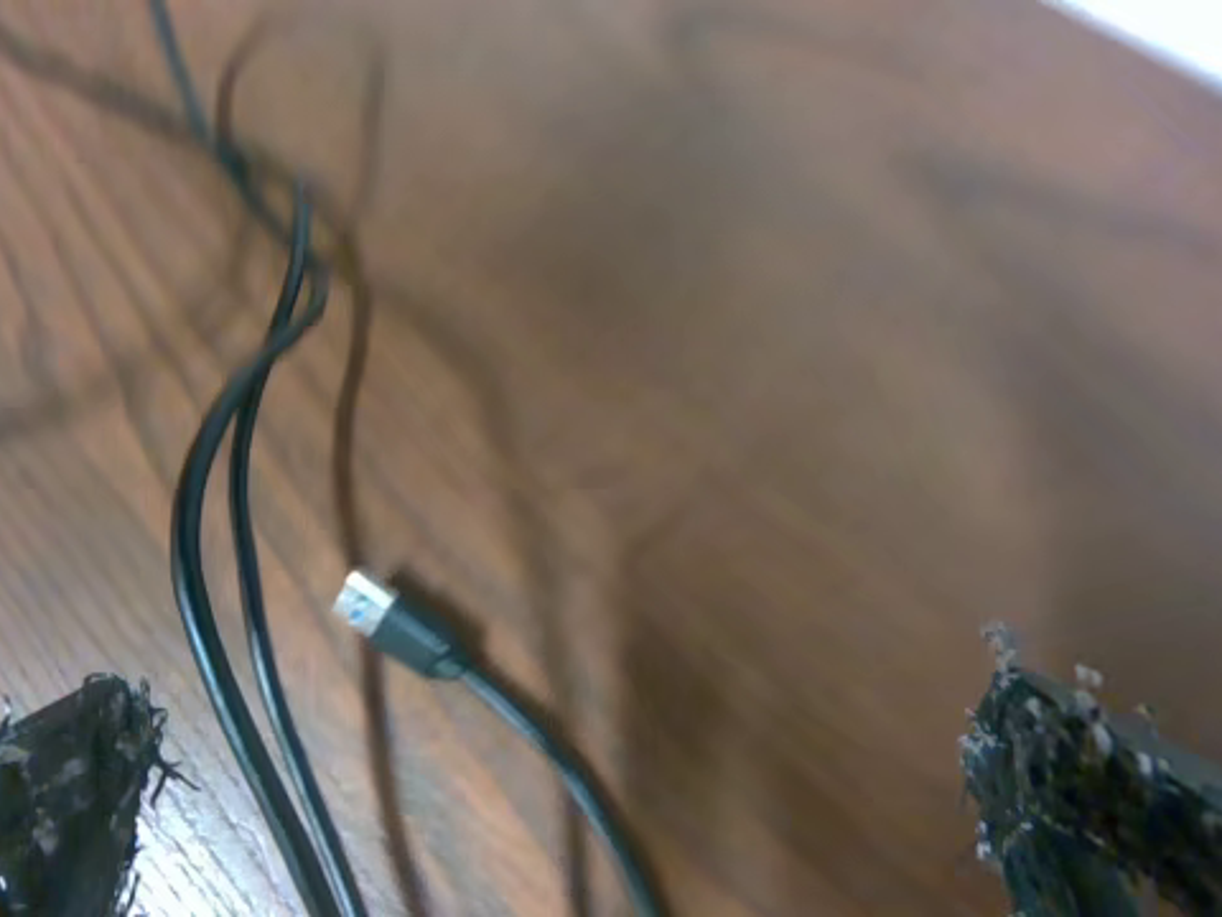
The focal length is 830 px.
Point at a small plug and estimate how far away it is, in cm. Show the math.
Position in the image: (408, 635)
Endpoints: (341, 591), (463, 669)
Apparent span = sqrt((463 - 341)**2 + (669 - 591)**2) = 145 px
Physical span ~ 3.7 cm
Distance = focal length * physical span / apparent span = 830 * 3.7 / 145 = 21.2 cm
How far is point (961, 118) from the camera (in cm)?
27.3
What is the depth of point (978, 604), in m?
0.206
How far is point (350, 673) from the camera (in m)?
0.204
